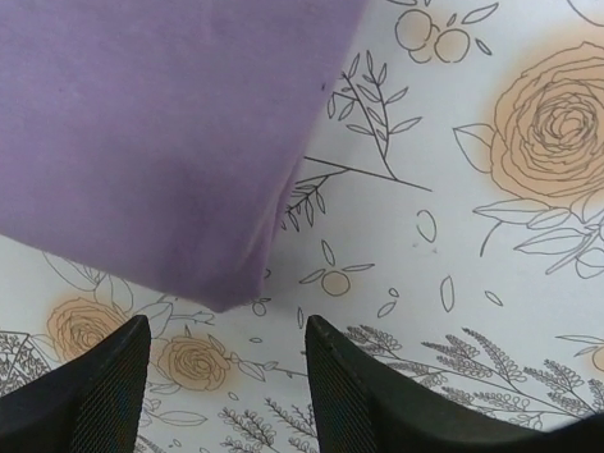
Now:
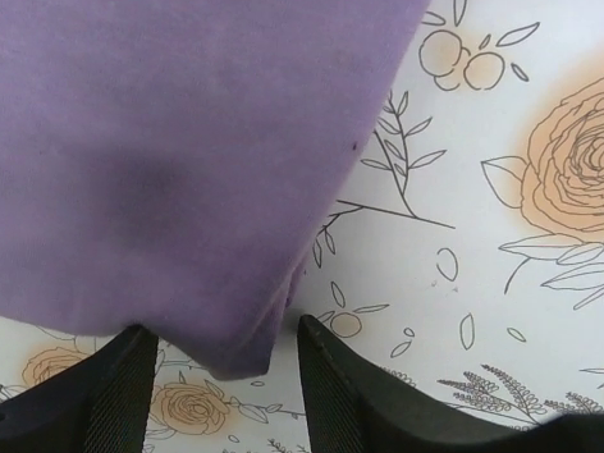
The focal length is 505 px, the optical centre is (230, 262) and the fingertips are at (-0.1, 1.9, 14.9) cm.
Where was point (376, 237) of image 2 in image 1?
[362, 198]
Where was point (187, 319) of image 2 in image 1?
[190, 264]
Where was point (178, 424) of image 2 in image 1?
[183, 378]
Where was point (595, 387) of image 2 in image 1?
[572, 355]
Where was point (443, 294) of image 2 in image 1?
[423, 256]
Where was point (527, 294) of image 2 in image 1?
[502, 258]
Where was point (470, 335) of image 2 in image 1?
[450, 298]
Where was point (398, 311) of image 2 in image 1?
[383, 271]
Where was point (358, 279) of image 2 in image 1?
[346, 238]
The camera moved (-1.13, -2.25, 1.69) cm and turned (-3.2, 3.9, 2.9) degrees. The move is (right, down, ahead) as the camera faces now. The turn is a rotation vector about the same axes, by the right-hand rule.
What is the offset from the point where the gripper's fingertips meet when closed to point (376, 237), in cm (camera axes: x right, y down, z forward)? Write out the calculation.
In image 1: (362, 198)
Lens distortion: small
Without the rotation = (362, 198) rotated by (3.2, -3.9, -2.9) degrees = (323, 165)
Parallax in y = 165 − 237 = -72 px
Pixels from centre = 165 − 262 = -97 px
Depth = (focal length × move down − pixels from centre × move ahead) ÷ parallax = (505 × (-2.25) − (-97) × 1.69) ÷ (-72) = (-1136.25 − (-163.93)) ÷ (-72) = -972.32 ÷ (-72) = 13.5 cm
Right of the camera = (x − centre x) × depth ÷ focal length = (376 − 230) × 13.5 ÷ 505 = 3.9 cm
Down from the camera = (y − centre y) × depth ÷ focal length = (237 − 262) × 13.5 ÷ 505 = -0.7 cm
Offset = (right, down, depth) − fingertips = (3.9, -0.7, 13.5) − (-0.1, 1.9, 14.9) = (4.0, -2.6, -1.4) cm
Would closing now pinch that exact spot? no
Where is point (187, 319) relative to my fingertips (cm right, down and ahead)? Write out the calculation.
In image 1: (190, 264)
Lens distortion: small
Without the rotation = (190, 264) rotated by (3.2, -3.9, -2.9) degrees = (155, 239)
Parallax in y = 239 − 319 = -80 px
Pixels from centre = 239 − 262 = -23 px
Depth = (focal length × move down − pixels from centre × move ahead) ÷ parallax = (505 × (-2.25) − (-23) × 1.69) ÷ (-80) = (-1136.25 − (-38.87)) ÷ (-80) = -1097.38 ÷ (-80) = 13.7 cm
Right of the camera = (x − centre x) × depth ÷ focal length = (187 − 230) × 13.7 ÷ 505 = -1.2 cm
Down from the camera = (y − centre y) × depth ÷ focal length = (319 − 262) × 13.7 ÷ 505 = 1.5 cm
Offset = (right, down, depth) − fingertips = (-1.2, 1.5, 13.7) − (-0.1, 1.9, 14.9) = (-1.1, -0.4, -1.2) cm
Would closing now pinch that exact spot? maybe
